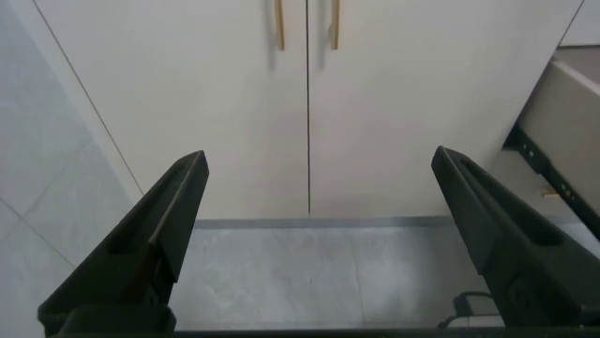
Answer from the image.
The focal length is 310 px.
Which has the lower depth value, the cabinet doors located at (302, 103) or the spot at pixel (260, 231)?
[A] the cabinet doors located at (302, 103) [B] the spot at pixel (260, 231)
[A]

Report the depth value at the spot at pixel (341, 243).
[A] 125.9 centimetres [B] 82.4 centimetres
[B]

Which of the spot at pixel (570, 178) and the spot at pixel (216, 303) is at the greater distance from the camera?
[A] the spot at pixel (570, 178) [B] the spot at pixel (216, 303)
[B]

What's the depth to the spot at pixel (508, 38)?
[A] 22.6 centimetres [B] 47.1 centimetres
[B]

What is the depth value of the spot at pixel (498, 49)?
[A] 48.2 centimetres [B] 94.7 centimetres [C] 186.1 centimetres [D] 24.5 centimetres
[A]

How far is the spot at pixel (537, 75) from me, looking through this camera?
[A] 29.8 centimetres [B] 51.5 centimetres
[B]

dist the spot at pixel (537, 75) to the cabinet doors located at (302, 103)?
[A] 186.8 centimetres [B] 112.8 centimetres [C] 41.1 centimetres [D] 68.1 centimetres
[C]

